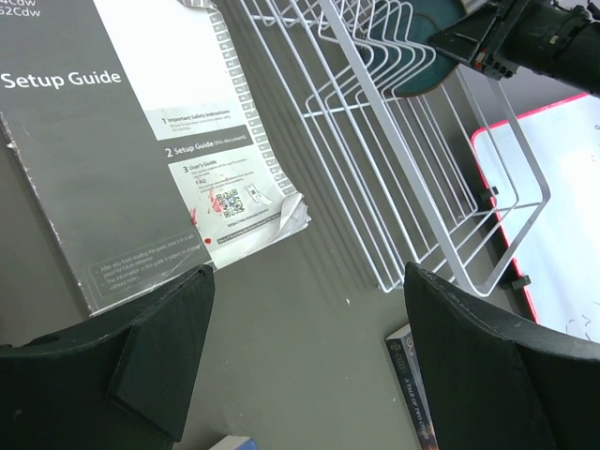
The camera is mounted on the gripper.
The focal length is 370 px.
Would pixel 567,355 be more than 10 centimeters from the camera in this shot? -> no
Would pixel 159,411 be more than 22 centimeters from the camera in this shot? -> no
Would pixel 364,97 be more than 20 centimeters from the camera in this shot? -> yes
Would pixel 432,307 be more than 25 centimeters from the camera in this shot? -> no
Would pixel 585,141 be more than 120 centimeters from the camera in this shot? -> no
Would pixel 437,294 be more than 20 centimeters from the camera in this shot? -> no
